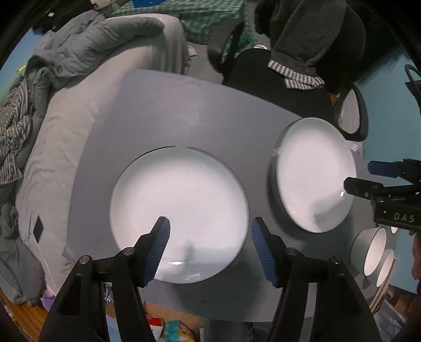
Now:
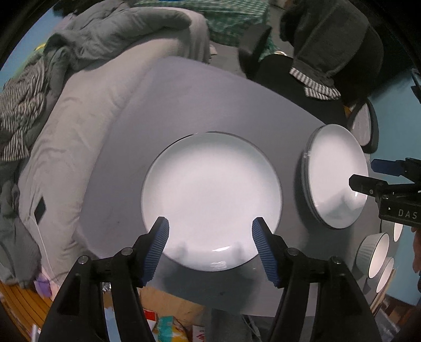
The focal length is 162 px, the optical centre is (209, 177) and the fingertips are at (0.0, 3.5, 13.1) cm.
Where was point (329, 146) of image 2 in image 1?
[306, 141]
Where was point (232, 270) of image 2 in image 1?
[208, 280]
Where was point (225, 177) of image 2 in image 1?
[189, 189]
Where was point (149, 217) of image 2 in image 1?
[120, 234]
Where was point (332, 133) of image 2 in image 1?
[309, 127]
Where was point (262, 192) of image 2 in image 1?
[228, 202]
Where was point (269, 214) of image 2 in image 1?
[237, 224]
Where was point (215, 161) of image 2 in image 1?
[177, 175]
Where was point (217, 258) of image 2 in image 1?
[192, 270]
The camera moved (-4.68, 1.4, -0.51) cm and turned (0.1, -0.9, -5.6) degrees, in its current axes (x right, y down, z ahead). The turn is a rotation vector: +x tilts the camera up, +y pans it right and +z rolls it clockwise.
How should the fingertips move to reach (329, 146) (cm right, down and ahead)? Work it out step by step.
Match in image 1: (306, 141)
Lens distortion: too large to triangulate
Depth by eye ~ 20.8 cm
Right of the camera ~ 19.7 cm
Down from the camera ~ -5.1 cm
Offset = (right, down, depth) - fingertips = (19.7, -5.1, 20.8) - (0.0, 3.5, 13.1) = (19.7, -8.6, 7.7) cm
Between the fingers? no
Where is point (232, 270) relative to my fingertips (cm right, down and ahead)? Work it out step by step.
Match in image 1: (208, 280)
Lens distortion: too large to triangulate
Depth by eye ~ 21.4 cm
Right of the camera ~ 3.5 cm
Down from the camera ~ 14.1 cm
Offset = (right, down, depth) - fingertips = (3.5, 14.1, 21.4) - (0.0, 3.5, 13.1) = (3.5, 10.6, 8.3) cm
Between the fingers? no
